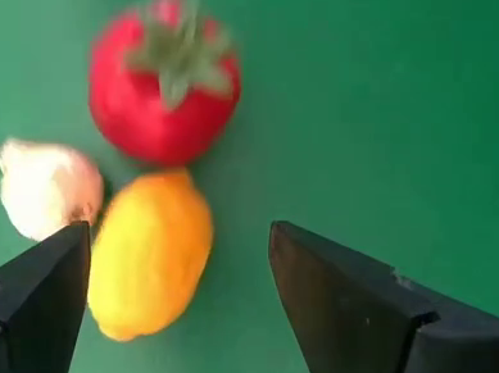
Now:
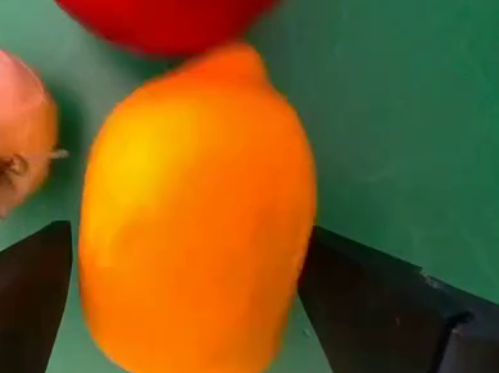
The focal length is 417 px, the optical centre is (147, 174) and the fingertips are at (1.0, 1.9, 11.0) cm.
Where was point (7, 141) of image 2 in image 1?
[82, 198]
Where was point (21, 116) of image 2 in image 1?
[89, 186]
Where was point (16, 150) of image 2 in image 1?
[86, 202]
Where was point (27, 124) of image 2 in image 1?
[92, 190]
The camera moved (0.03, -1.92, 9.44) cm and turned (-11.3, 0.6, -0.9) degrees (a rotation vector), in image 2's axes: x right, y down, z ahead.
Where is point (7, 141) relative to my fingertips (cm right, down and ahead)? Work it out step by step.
Same point in image 1: (82, 198)
Lens distortion: small
Without the rotation = (82, 198) rotated by (11.3, -0.6, 0.9) degrees = (77, 114)
Shift in x = 77 − 7 = 70 px
Pixels from centre = 77 − 147 = -70 px
Depth = (focal length × move right − pixels from centre × move ahead) / shift = (417 × 0.03 − (-70) × 9.44) / 70 = (12.51 − (-660.8)) / 70 = 673.31 / 70 = 9.6 cm
Right of the camera = (x − centre x) × depth / focal length = (7 − 147) × 9.6 / 417 = -3.2 cm
Down from the camera = (y − centre y) × depth / focal length = (141 − 174) × 9.6 / 417 = -0.8 cm
From the fingertips = (right, down, depth) − fingertips = (-3.2, -0.8, 9.6) − (1.0, 1.9, 11.0) = (-4.2, -2.7, -1.4) cm
Between the fingers? no
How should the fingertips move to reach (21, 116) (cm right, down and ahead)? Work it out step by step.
Same point in image 1: (89, 186)
Lens distortion: small
Without the rotation = (89, 186) rotated by (11.3, -0.6, 0.9) degrees = (84, 102)
Shift in x = 84 − 21 = 63 px
Pixels from centre = 84 − 147 = -63 px
Depth = (focal length × move right − pixels from centre × move ahead) / shift = (417 × 0.03 − (-63) × 9.44) / 63 = (12.51 − (-594.72)) / 63 = 607.23 / 63 = 9.6 cm
Right of the camera = (x − centre x) × depth / focal length = (21 − 147) × 9.6 / 417 = -2.9 cm
Down from the camera = (y − centre y) × depth / focal length = (116 − 174) × 9.6 / 417 = -1.3 cm
From the fingertips = (right, down, depth) − fingertips = (-2.9, -1.3, 9.6) − (1.0, 1.9, 11.0) = (-3.9, -3.2, -1.4) cm
Between the fingers? no
